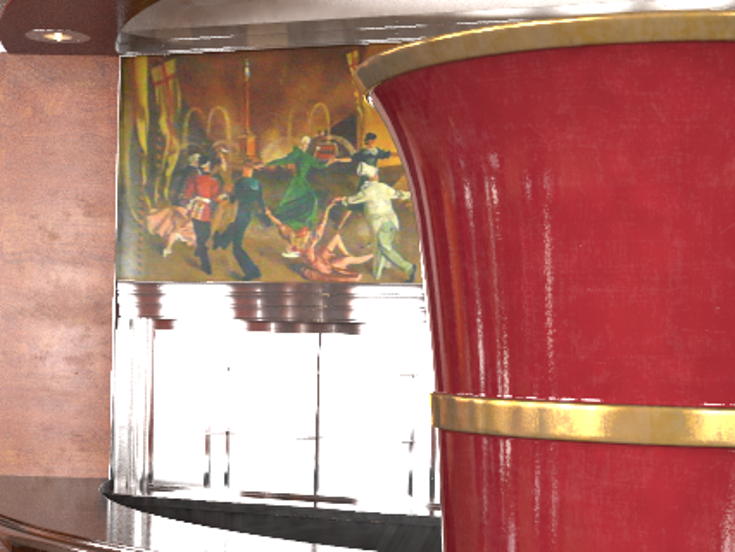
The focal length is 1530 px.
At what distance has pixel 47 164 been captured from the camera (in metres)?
9.03

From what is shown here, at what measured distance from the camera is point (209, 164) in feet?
29.3

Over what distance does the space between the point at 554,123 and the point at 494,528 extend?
23cm

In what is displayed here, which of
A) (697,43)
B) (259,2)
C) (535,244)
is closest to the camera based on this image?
(697,43)

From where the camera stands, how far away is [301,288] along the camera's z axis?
8663mm

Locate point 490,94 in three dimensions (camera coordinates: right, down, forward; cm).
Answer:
(7, -10, 84)

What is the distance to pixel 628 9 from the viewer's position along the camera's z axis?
8.15 m

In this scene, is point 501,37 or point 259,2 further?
point 259,2

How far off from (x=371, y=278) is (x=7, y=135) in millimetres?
2355

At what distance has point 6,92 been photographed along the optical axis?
29.7 feet

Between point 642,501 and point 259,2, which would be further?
point 259,2

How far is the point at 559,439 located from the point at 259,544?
17.9ft

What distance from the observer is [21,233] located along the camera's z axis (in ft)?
29.6

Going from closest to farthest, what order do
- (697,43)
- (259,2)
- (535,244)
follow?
(697,43)
(535,244)
(259,2)

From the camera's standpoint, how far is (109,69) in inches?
357

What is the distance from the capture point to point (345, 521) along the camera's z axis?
831 centimetres

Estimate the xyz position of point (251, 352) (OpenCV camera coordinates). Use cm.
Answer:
(-69, 45, 900)

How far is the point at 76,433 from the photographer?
896 centimetres

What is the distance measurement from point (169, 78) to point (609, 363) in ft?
27.5

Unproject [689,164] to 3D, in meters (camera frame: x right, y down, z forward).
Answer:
(0.16, -0.06, 0.81)

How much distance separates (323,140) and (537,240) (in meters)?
7.91

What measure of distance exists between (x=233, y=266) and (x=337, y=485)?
4.60ft

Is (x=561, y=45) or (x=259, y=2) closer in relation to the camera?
(x=561, y=45)
